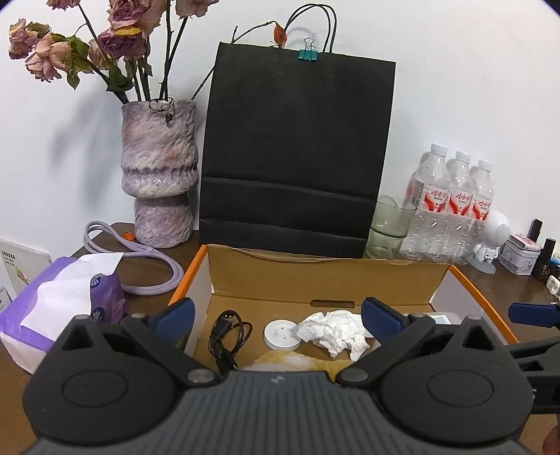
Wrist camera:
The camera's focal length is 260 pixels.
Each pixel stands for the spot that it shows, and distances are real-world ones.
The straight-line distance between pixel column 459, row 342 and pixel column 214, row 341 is 0.222 metres.
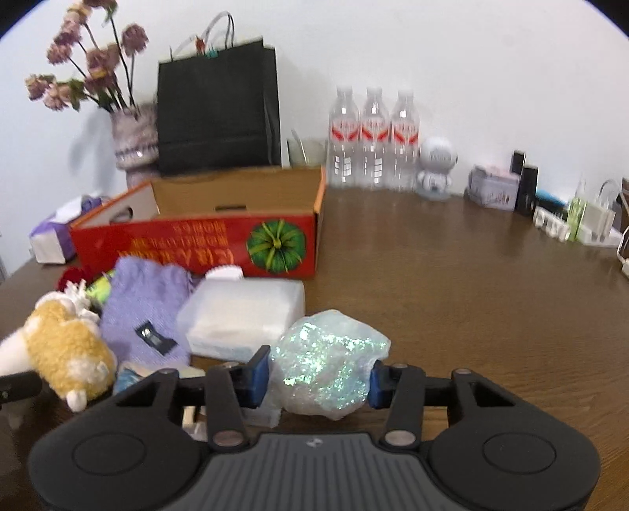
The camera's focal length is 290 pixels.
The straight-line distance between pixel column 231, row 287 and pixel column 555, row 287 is 0.383 metres.
